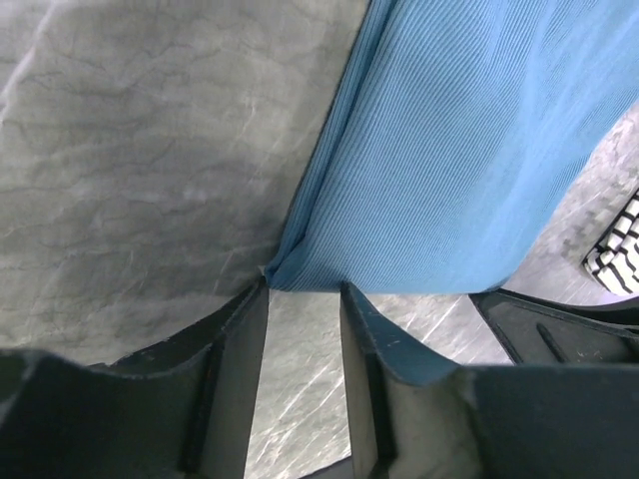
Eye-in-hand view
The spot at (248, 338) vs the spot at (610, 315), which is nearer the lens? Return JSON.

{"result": "spot at (248, 338)"}

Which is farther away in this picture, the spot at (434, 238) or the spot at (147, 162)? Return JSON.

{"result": "spot at (434, 238)"}

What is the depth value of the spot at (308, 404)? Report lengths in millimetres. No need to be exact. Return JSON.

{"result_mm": 227}

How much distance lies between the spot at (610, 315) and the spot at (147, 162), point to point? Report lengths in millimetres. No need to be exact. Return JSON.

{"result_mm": 294}

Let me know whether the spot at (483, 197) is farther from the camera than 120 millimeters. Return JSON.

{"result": true}

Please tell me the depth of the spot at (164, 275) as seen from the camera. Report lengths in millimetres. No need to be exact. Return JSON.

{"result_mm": 124}

